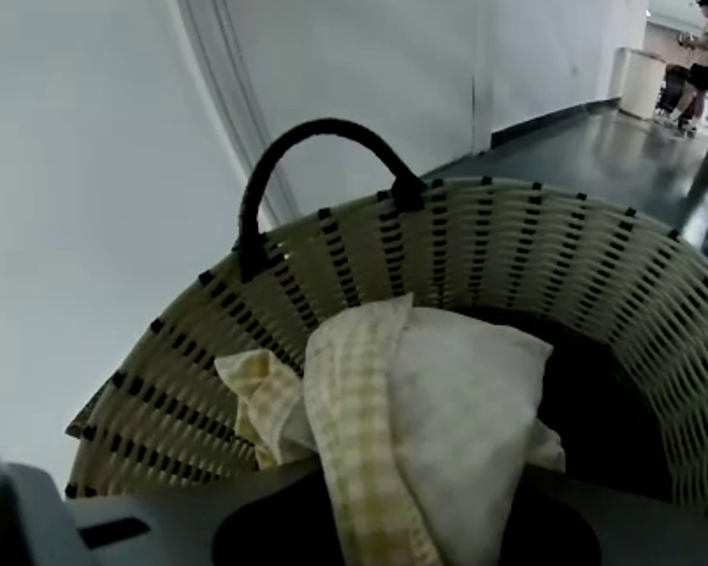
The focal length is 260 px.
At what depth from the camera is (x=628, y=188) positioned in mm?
781

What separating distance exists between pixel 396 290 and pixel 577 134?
2002mm

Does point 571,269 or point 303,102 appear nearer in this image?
point 571,269

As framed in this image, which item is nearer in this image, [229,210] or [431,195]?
[431,195]

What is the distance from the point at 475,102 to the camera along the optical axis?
3.281 ft

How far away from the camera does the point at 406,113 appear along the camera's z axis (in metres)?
0.881

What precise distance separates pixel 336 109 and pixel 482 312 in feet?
2.520

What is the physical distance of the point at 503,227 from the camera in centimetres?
20.5

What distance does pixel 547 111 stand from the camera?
4.373 feet

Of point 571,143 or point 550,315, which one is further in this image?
point 571,143

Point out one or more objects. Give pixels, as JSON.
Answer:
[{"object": "cloth", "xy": [448, 394]}]

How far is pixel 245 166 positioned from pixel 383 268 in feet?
2.083

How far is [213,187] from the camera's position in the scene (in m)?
0.680

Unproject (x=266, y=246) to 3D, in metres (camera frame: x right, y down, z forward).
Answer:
(-0.061, -0.026, 0.188)

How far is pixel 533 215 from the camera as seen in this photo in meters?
0.190

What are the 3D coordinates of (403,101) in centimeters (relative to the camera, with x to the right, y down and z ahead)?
(14.4, -64.2, 84.7)

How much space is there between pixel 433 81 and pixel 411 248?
3.254ft

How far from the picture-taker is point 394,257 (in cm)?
22.0
